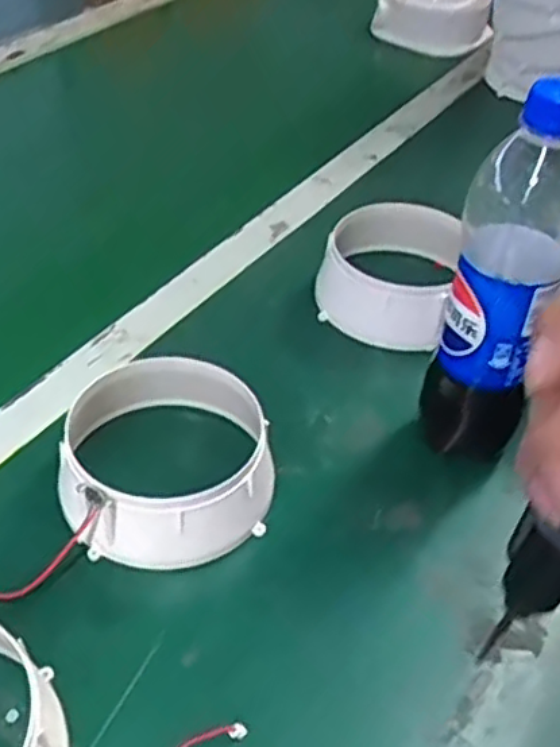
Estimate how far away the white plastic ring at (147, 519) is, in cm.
50.2
